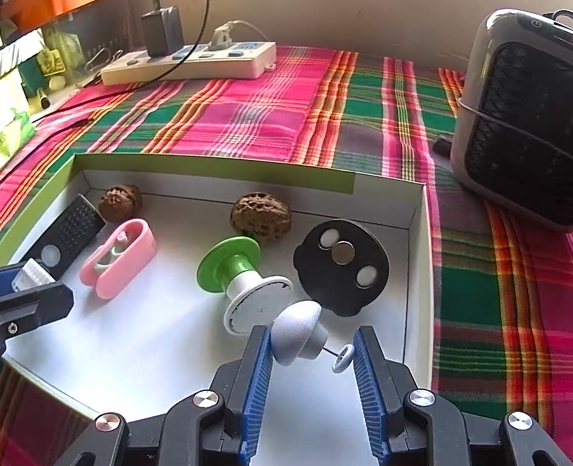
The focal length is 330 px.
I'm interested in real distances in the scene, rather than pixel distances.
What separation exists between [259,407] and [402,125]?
26.1cm

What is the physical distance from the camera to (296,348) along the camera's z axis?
0.362ft

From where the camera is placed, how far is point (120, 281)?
16.2 centimetres

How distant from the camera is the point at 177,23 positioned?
1.204 feet

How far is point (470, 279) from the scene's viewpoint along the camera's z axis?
160mm

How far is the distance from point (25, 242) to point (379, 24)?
0.518 m

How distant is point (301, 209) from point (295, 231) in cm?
1.4

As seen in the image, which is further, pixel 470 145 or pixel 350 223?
pixel 470 145

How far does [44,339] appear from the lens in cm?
14.5

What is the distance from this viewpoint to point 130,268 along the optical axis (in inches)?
6.53

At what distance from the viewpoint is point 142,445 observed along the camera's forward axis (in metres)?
0.060

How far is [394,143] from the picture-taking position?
0.241 m

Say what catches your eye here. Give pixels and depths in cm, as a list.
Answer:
- white mushroom-shaped knob (299, 330): 11.0 cm

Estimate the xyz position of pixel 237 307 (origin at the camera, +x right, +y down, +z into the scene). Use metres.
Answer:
(-0.019, 0.029, 0.125)

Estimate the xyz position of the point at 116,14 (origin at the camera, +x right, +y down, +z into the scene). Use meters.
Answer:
(-0.328, -0.416, 0.462)

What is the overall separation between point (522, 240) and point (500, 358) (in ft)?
0.290

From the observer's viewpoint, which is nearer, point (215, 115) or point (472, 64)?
point (472, 64)

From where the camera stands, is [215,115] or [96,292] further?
[215,115]
